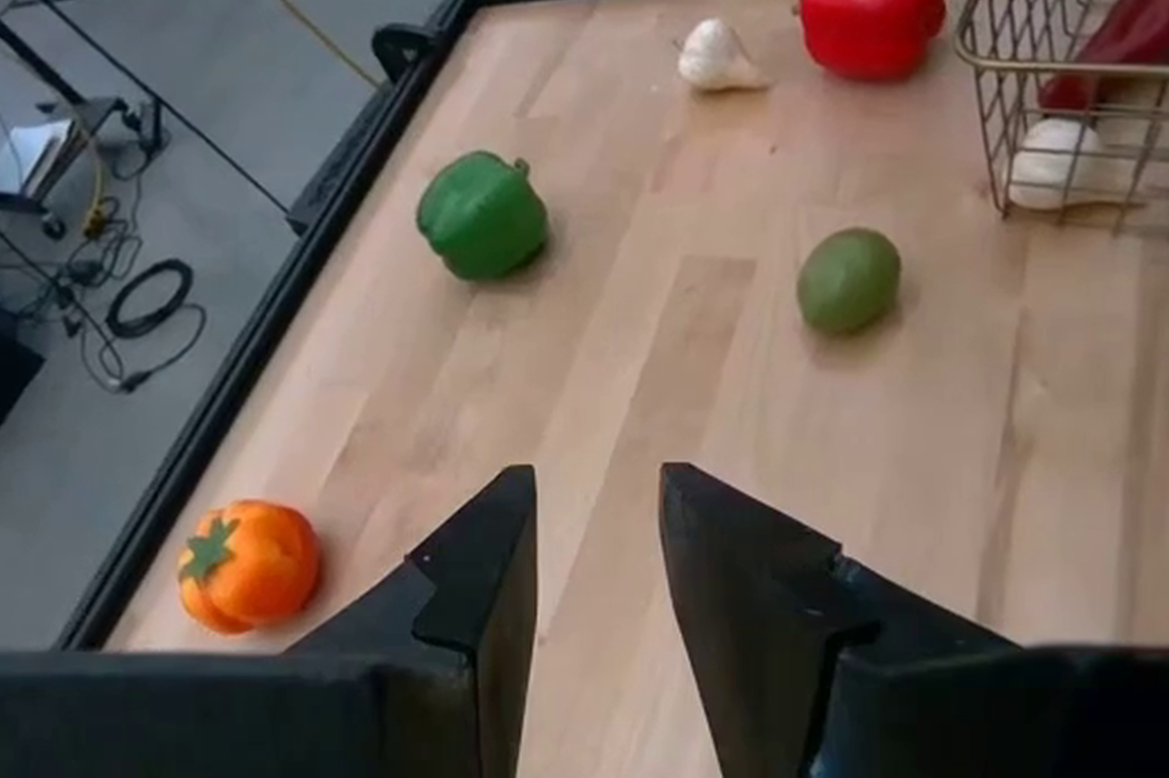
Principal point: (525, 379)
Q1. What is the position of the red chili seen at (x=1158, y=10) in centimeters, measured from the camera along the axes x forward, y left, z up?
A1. (40.3, -35.3, 20.6)

